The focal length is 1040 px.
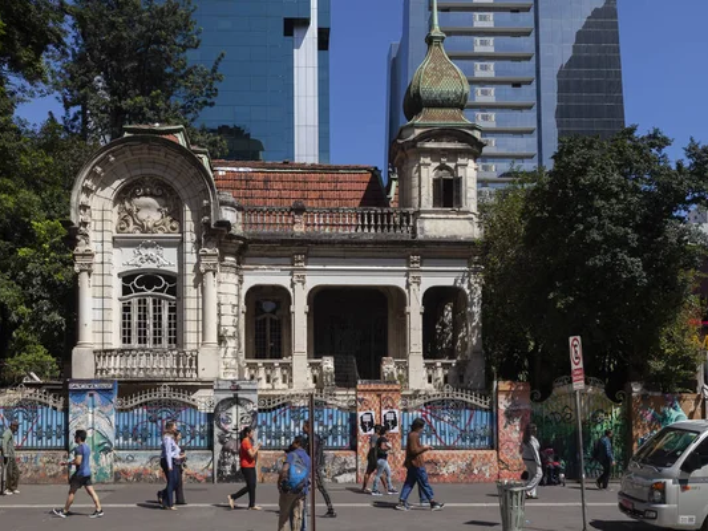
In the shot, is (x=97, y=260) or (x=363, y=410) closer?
(x=363, y=410)

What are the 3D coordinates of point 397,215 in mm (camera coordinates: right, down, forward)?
(1316, -1497, 31317)

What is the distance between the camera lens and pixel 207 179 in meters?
28.7

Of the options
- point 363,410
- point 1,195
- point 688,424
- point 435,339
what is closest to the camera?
point 688,424

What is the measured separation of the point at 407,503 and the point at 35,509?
22.7ft

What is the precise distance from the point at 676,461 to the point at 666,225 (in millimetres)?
9313

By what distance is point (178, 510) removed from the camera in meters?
19.0

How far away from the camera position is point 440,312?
114 feet

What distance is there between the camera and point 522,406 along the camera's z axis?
927 inches

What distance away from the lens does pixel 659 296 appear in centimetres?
2477

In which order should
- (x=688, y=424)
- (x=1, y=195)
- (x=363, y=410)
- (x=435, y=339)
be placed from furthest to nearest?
(x=435, y=339) > (x=1, y=195) > (x=363, y=410) > (x=688, y=424)

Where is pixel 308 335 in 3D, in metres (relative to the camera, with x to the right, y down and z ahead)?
(-1.46, 2.25, 33.61)

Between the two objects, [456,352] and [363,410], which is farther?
[456,352]

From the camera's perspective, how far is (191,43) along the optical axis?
51834mm

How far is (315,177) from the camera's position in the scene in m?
35.6

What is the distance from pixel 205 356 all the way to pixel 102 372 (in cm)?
276

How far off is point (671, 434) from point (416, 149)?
51.6 feet

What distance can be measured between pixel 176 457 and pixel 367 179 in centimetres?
1828

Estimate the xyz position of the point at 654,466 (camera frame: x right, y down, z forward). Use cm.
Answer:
(474, 318, 1650)

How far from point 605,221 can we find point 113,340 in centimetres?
1357

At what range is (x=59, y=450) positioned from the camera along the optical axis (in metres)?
22.8

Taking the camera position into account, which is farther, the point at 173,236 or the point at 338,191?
the point at 338,191

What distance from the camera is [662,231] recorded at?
80.1ft
